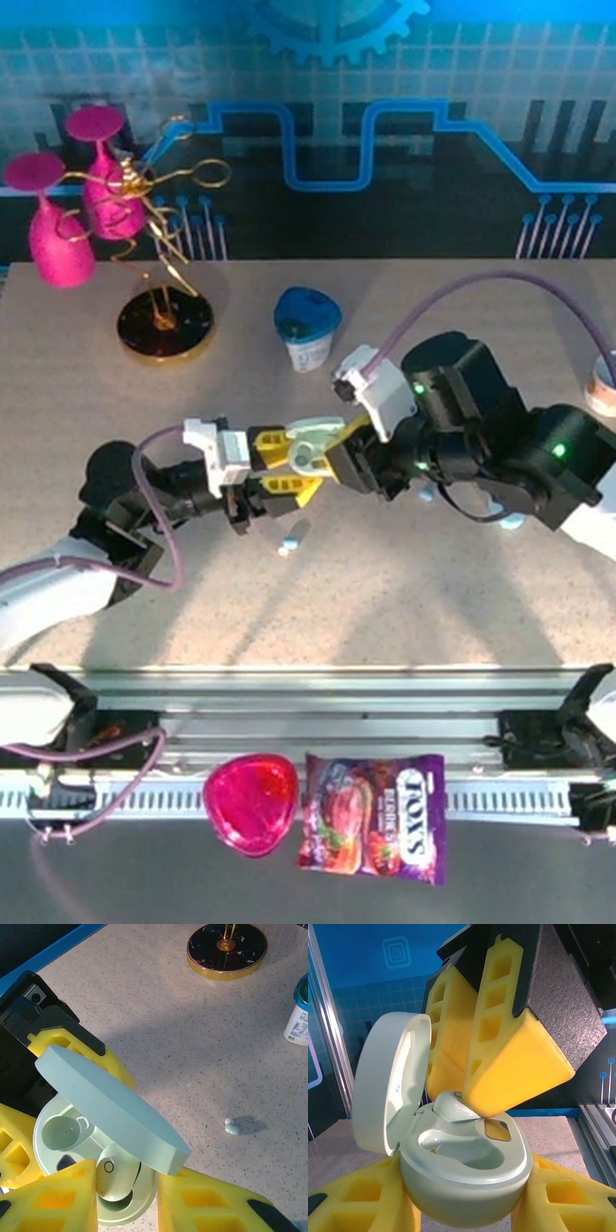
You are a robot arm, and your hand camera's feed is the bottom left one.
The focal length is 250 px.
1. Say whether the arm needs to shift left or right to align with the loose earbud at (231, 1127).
right
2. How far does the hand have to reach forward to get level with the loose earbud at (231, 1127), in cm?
approximately 23 cm
